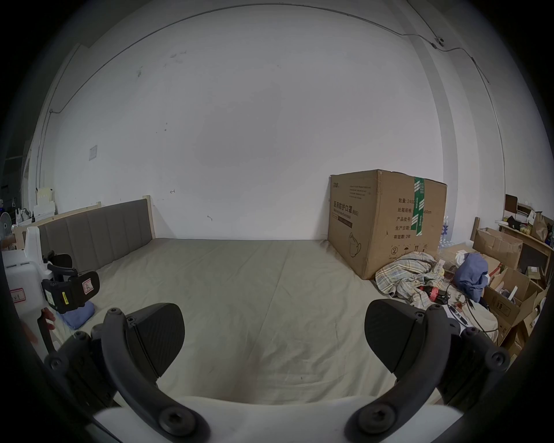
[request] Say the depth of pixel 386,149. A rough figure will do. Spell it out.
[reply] one hundred nine centimetres
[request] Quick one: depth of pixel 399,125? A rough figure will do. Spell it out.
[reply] one hundred three centimetres
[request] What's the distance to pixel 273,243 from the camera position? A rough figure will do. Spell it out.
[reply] one hundred fifteen centimetres
